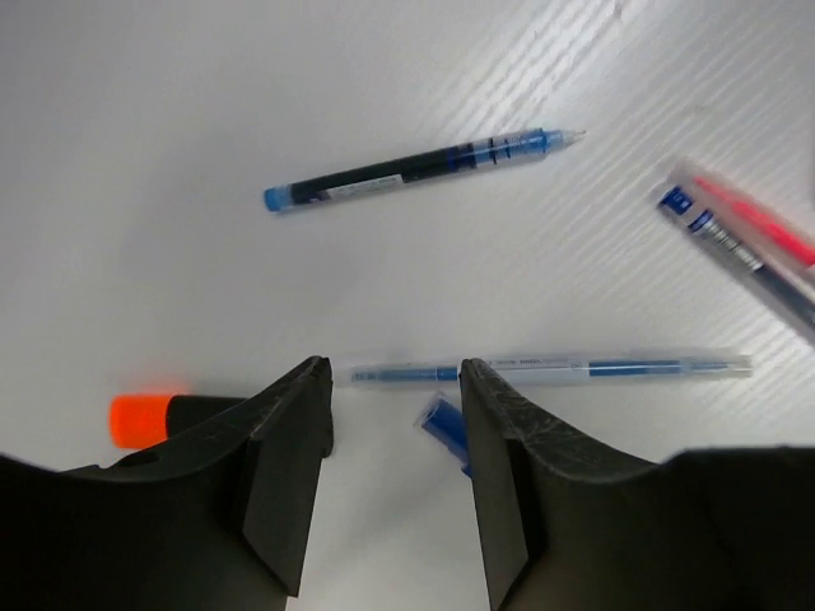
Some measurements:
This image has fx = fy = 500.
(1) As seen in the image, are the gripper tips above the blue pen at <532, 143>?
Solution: no
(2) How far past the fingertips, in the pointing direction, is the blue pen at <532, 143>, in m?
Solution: 0.076
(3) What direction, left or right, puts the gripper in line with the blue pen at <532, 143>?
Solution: right
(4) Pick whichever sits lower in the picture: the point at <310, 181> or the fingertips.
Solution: the fingertips
